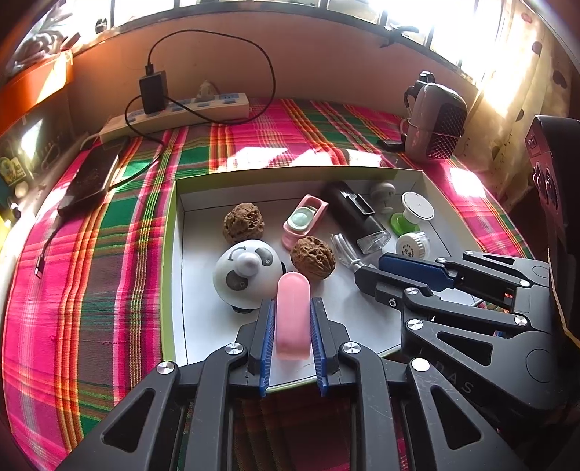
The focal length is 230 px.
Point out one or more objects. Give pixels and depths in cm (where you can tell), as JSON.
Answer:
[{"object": "coiled white USB cable", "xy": [346, 250]}, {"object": "pink capsule-shaped case", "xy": [292, 313], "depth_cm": 10.5}, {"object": "dark phone", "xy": [88, 178]}, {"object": "power strip", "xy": [173, 115], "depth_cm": 27.1}, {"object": "panda-faced dome", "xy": [248, 273], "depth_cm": 12.6}, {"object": "small heater", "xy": [435, 122], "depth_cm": 23.6}]

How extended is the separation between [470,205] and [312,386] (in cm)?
32.6

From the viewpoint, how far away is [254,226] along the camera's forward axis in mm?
145

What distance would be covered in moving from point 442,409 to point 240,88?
501 millimetres

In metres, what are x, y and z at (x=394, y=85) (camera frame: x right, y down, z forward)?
(0.246, -0.360, 0.408)

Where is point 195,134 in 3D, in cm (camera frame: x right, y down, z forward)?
(-12.9, -14.0, 27.0)

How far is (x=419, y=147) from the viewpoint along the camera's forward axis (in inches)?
10.70

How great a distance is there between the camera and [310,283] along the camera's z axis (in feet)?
0.487

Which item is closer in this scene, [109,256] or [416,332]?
[416,332]

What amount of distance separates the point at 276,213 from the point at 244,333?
11.3 centimetres

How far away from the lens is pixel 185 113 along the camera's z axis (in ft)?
0.904

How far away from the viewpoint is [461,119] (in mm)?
239

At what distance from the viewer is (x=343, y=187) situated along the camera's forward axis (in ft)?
0.611

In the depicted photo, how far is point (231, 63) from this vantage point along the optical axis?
12.89 inches

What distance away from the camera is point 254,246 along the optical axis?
136 mm

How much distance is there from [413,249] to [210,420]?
0.540 ft

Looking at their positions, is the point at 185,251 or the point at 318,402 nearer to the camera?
the point at 318,402

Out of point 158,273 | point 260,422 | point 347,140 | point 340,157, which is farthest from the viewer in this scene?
point 347,140
